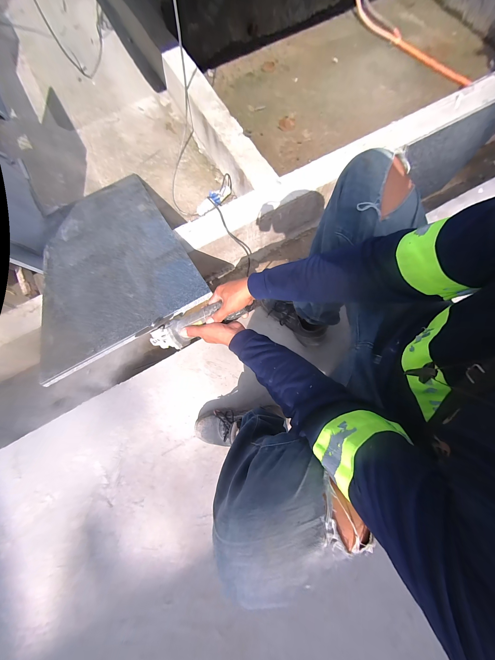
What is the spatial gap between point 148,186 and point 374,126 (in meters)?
1.334

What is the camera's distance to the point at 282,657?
594 millimetres

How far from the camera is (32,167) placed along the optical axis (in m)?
1.159

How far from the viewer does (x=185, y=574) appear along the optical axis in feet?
2.046

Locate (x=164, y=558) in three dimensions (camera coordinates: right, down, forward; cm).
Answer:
(-24.6, 67.5, 63.3)

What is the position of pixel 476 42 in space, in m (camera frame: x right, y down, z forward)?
(1.359, -1.704, 1.272)

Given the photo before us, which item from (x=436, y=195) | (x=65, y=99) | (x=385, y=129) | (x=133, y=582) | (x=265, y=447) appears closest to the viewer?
(x=265, y=447)

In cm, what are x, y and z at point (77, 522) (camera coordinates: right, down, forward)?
(-52.0, 58.5, 65.4)

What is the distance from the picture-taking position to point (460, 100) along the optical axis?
3.012 feet

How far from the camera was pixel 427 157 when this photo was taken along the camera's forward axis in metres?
0.957

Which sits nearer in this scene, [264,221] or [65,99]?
[264,221]

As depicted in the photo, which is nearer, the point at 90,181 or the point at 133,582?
the point at 133,582

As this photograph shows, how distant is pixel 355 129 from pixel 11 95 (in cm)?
202.3

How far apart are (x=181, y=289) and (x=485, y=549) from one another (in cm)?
64.8

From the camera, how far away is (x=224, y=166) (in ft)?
3.349

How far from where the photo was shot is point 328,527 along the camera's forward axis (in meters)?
0.213

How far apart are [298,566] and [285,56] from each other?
2145 mm

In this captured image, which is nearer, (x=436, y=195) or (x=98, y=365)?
(x=98, y=365)

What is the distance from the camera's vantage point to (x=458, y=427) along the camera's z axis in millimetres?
181

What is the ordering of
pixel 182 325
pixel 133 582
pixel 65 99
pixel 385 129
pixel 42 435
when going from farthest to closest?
pixel 65 99, pixel 385 129, pixel 42 435, pixel 133 582, pixel 182 325

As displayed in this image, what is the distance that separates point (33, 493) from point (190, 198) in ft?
4.329

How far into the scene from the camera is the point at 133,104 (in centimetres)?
124.2

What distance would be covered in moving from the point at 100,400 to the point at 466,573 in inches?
34.55
